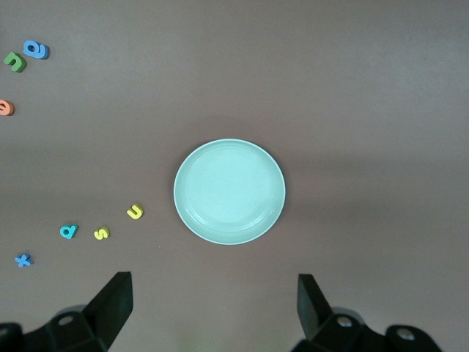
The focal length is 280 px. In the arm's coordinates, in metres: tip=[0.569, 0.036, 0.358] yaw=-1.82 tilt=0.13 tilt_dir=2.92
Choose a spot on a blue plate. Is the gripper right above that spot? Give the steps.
Blue plate: at (229, 183)
Where the gripper would land: (227, 162)
Offset right in the picture ≈ 0.003 m
Offset up in the picture ≈ -0.040 m
Picture right, in the arm's axes = (cos(yaw), sin(yaw)) = (cos(-1.82), sin(-1.82)) = (-0.247, -0.969)
Picture up, in the arm's axes = (-sin(yaw), cos(yaw)) = (0.969, -0.247)
Move = offset right × picture right + offset up × picture up = 0.003 × (-0.247, -0.969) + (-0.040) × (0.969, -0.247) = (-0.040, 0.007) m
Goal = tip + move = (0.569, 0.036) + (-0.040, 0.007) = (0.529, 0.043) m
Length of the move = √((-0.040)² + 0.007²) = 0.041 m
Lined up (within 0.02 m)? 0.041 ≥ 0.02, so no
